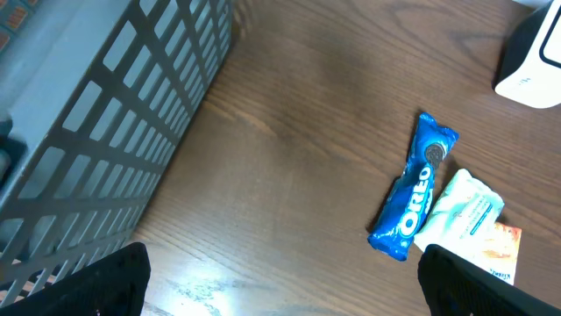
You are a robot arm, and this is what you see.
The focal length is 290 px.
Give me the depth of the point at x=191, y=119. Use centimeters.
37.3 cm

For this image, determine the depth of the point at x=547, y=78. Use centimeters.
37.3 cm

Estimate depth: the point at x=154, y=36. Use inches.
7.2 in

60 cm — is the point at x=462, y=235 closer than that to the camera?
yep

